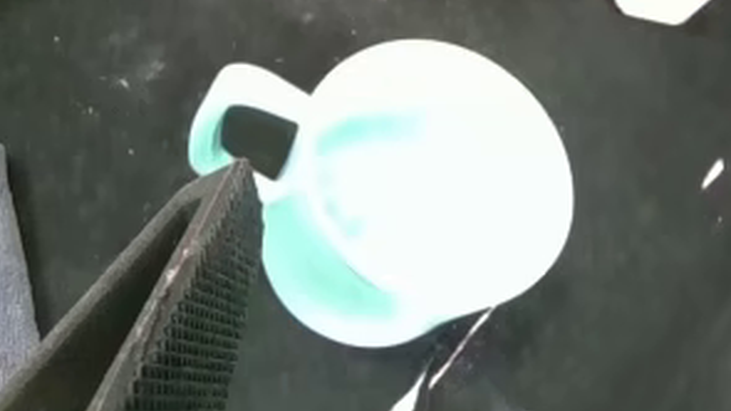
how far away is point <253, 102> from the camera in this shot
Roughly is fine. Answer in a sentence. Point <253, 102> has a depth from the camera of 22 cm.
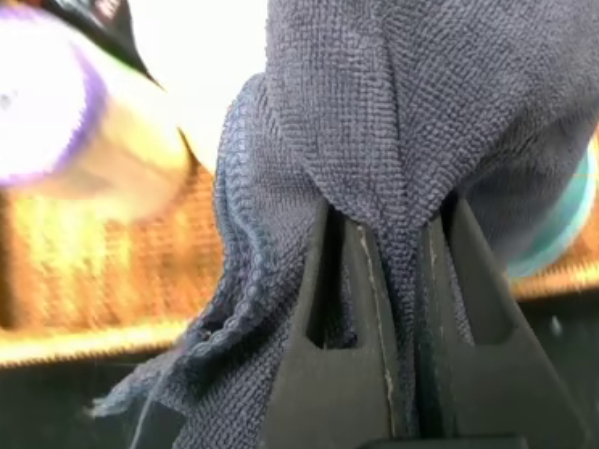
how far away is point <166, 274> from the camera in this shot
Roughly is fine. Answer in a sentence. Point <166, 274> has a depth from the camera of 29 cm.
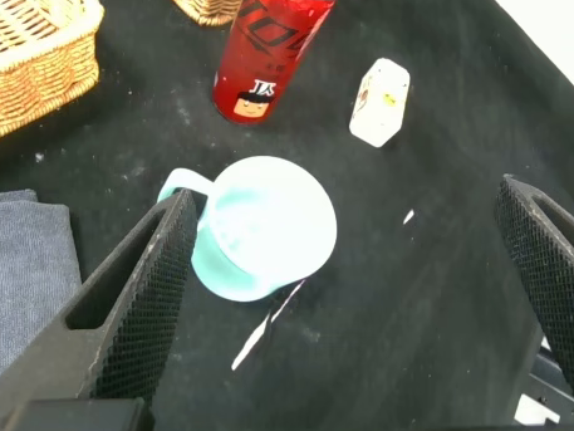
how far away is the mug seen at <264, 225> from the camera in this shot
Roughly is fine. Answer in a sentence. The mug seen at <264, 225> has a depth from the camera of 24 cm.
